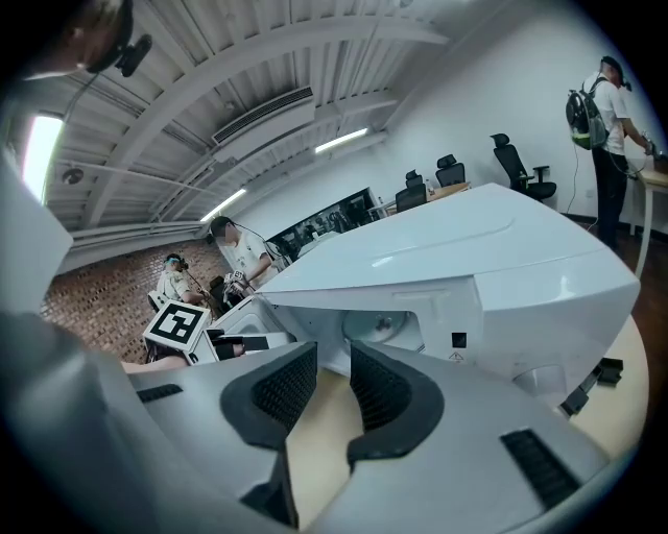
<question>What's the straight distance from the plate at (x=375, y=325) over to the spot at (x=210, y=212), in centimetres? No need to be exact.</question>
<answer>428</answer>
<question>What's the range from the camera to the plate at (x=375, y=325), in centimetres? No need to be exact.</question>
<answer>36</answer>
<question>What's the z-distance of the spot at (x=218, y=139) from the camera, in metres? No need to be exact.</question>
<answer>1.49</answer>
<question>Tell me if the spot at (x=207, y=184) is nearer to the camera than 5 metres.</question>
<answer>yes</answer>
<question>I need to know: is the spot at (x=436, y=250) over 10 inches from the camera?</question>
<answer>no</answer>
